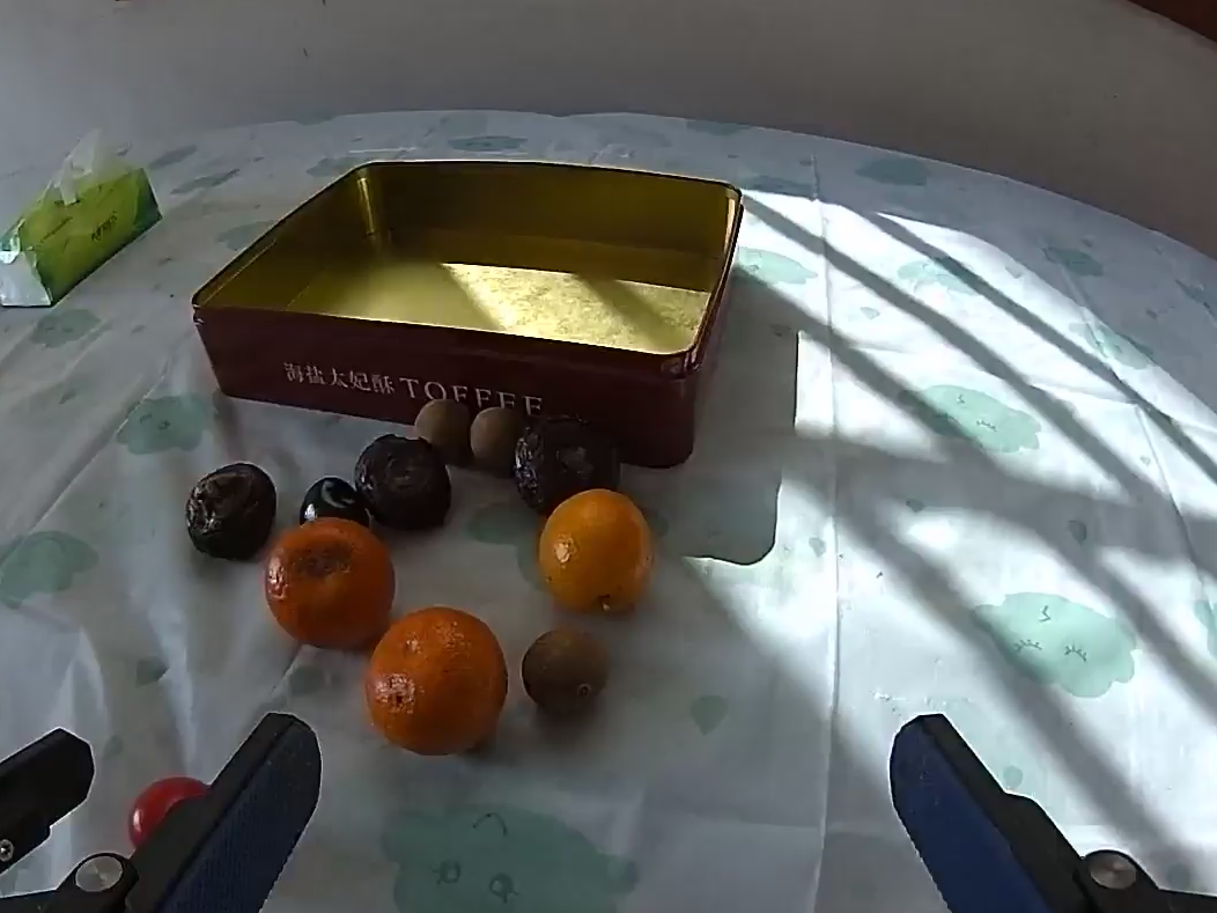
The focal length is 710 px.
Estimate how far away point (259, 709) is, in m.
0.199
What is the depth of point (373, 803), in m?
0.182
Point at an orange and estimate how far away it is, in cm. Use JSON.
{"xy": [439, 670], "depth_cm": 17.6}
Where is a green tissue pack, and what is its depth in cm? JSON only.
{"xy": [98, 199], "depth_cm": 41.1}
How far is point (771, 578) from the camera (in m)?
0.237
